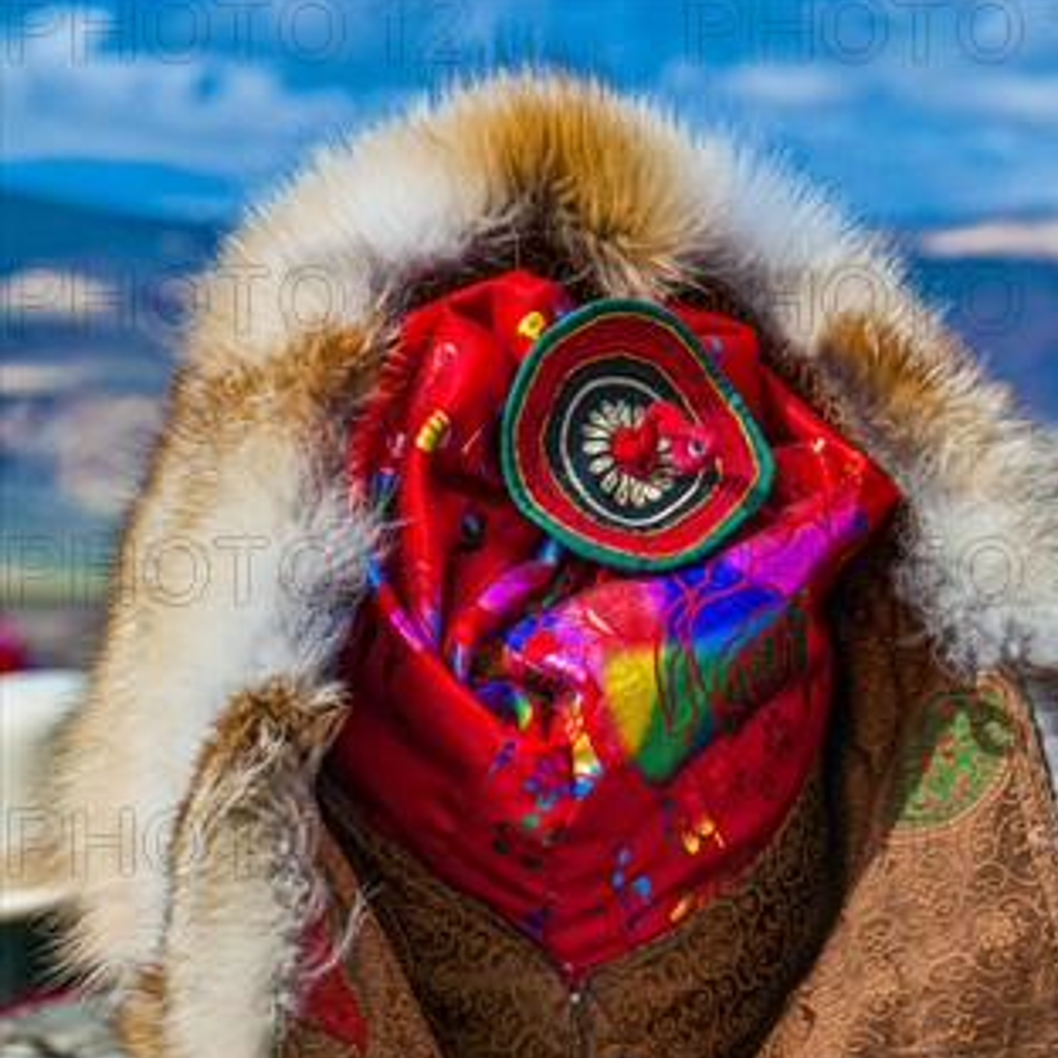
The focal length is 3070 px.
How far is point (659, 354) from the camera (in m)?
1.053
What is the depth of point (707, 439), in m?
1.056
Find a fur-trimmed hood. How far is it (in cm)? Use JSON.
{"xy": [296, 584], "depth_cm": 97.8}
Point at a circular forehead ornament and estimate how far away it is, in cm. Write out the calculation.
Pixel: (632, 439)
Opposite edges: (540, 337), (720, 540)
Apparent size = sqrt((720 - 540)^2 + (540 - 337)^2) = 271 px
Real size ≈ 9.3 cm
Depth = focal length * real size / apparent size = 3070 * 9.3 / 271 = 105.4 cm
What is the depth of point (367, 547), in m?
0.997
